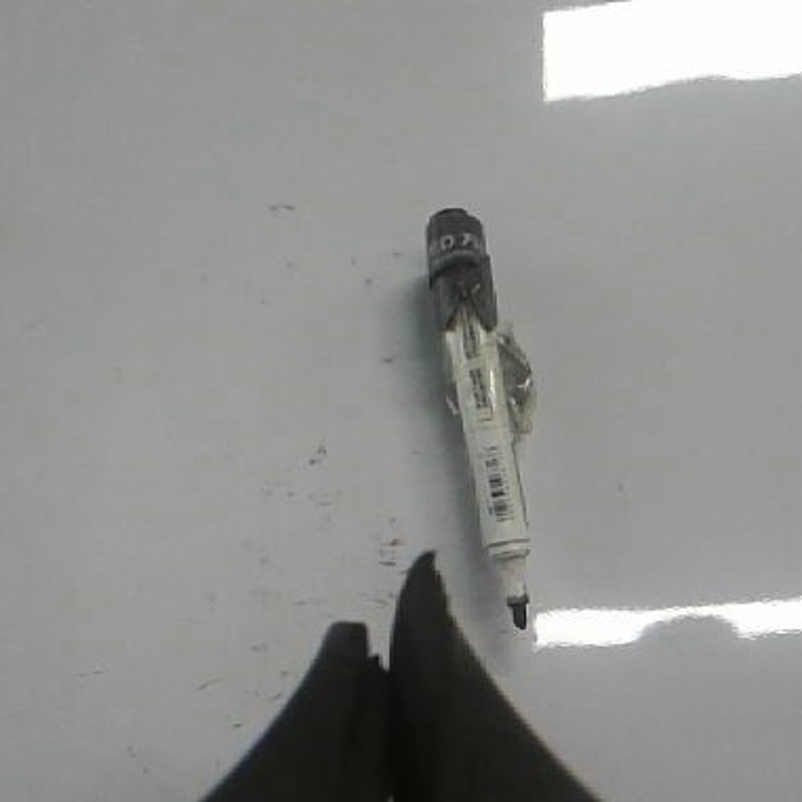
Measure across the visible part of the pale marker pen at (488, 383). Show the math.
Actual span ≈ 12.9 cm
Endpoints: (460, 209), (526, 606)
Span in the image = √((526 − 460)² + (606 − 209)²) = 402 px
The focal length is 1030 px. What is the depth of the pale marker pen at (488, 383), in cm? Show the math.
Depth = focal length × actual span / span in the image = 1030 × 12.9 / 402 = 33.1 cm
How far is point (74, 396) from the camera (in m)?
0.36
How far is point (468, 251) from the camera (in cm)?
32.9
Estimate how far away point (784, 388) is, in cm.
34.2
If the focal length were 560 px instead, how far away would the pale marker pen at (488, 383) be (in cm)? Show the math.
Depth = focal length × actual span / span in the image = 560 × 12.9 / 402 = 18.0 cm
